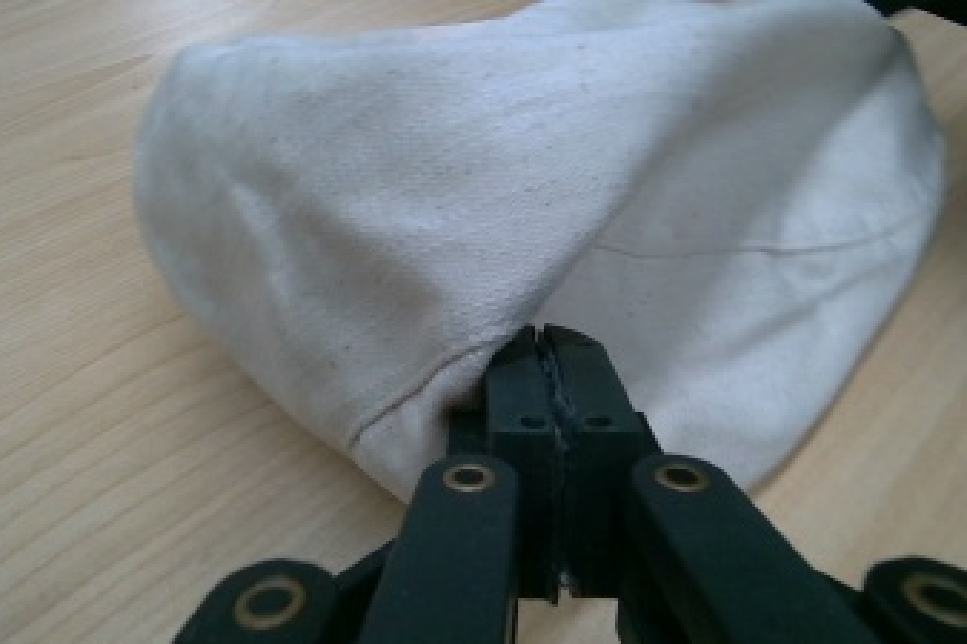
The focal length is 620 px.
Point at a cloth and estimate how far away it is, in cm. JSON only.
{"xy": [633, 170], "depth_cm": 10.5}
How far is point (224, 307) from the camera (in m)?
0.13
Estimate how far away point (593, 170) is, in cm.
9.9
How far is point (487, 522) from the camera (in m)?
0.07
